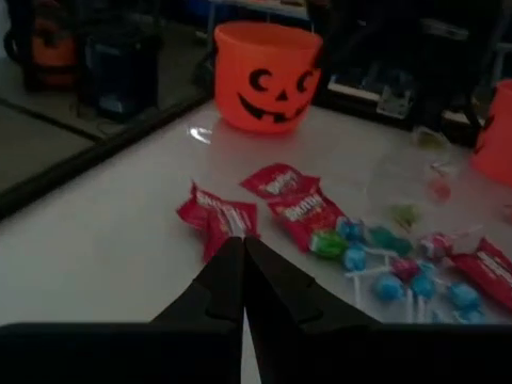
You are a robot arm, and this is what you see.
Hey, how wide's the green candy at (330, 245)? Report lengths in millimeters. I'd estimate 35 millimeters.
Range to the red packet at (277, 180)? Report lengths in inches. The red packet at (277, 180) sits about 17.0 inches away.
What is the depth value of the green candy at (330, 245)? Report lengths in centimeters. 32.5 centimeters from the camera.
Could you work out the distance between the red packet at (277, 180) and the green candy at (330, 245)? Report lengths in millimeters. 129 millimeters
